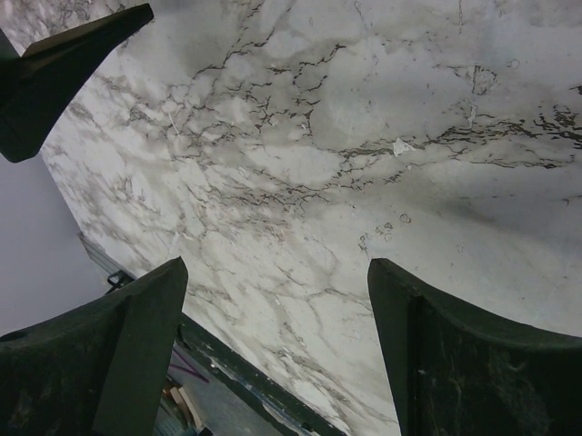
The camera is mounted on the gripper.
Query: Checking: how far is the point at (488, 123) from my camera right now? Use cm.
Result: Approximately 13 cm.
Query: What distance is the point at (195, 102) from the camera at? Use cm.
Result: Approximately 25 cm.
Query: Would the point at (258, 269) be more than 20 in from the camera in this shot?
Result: No.
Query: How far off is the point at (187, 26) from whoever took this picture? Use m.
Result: Approximately 0.22 m.
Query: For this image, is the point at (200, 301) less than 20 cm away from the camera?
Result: No.
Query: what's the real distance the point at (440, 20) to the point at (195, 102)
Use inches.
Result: Approximately 7 in.
